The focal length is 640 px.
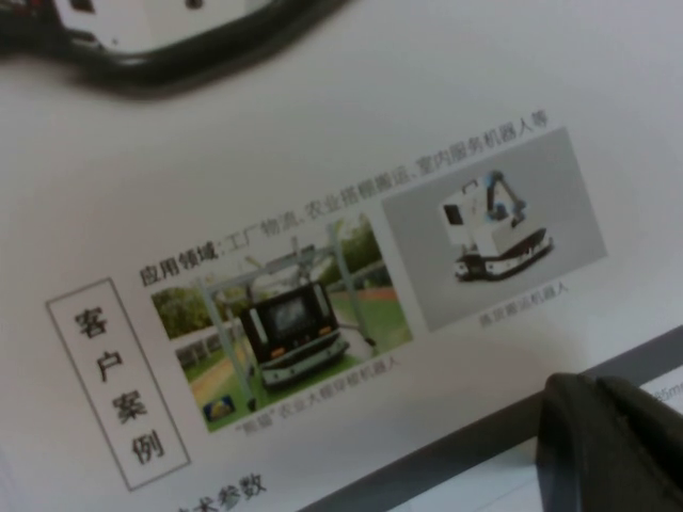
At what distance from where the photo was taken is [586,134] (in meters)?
0.13

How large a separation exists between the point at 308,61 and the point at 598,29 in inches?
2.38

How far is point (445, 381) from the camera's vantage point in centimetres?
12.0

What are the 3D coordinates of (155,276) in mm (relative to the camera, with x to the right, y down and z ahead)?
(-31, 2, 110)

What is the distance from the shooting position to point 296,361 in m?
0.12

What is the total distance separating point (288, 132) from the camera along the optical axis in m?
0.12

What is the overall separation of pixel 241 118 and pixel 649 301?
8.8cm

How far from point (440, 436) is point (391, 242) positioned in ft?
0.12

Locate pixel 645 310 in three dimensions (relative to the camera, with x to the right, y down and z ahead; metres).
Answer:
(0.062, 0.009, 0.130)

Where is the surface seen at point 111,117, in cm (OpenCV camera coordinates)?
(-3.8, -2.5, 11.0)

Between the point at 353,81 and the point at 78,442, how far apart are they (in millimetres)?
79

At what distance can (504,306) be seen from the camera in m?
0.12

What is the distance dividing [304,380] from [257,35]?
62 millimetres

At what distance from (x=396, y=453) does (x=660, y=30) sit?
102mm

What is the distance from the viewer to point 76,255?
0.11 meters

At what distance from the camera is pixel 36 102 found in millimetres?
108

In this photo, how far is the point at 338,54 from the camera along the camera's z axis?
119 mm

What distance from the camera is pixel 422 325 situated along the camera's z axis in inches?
4.73
